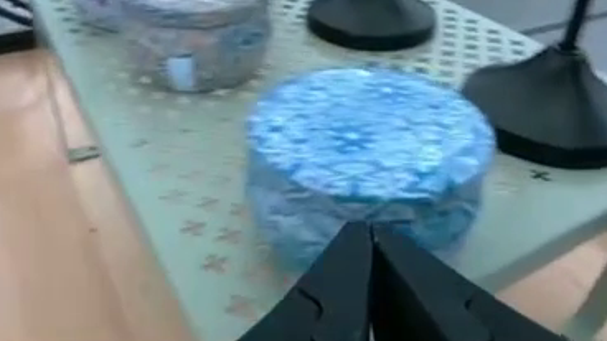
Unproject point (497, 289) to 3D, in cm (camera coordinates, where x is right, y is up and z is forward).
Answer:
(5.4, -3.3, 15.0)

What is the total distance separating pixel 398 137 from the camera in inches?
4.89

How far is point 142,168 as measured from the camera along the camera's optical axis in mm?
175

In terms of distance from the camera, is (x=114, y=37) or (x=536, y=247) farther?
(x=114, y=37)

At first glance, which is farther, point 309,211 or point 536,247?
point 536,247

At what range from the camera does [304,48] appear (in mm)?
251

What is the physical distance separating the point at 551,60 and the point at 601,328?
17.4 cm

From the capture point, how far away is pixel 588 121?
18.3cm

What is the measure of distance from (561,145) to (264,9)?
120mm

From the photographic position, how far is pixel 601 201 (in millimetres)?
168

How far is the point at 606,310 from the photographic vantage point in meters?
0.280

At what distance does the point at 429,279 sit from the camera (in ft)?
0.257

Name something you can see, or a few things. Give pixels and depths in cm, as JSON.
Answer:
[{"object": "blue tin", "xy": [370, 162], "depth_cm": 11.7}]

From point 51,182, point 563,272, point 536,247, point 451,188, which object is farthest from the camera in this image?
point 51,182

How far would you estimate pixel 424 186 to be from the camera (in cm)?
11.1

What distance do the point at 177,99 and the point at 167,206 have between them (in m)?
0.063

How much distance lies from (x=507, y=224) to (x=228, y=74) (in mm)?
117

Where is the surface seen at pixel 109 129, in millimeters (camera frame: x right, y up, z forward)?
(-70, 15, 194)
